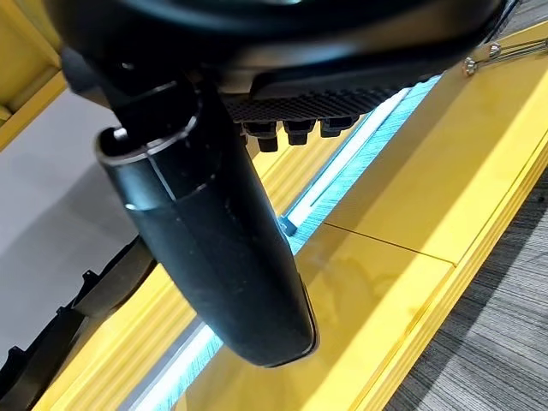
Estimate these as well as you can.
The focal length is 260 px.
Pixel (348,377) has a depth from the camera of 47.6 centimetres.
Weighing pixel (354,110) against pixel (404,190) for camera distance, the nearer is pixel (354,110).
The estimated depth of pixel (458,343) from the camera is 55.8 centimetres.
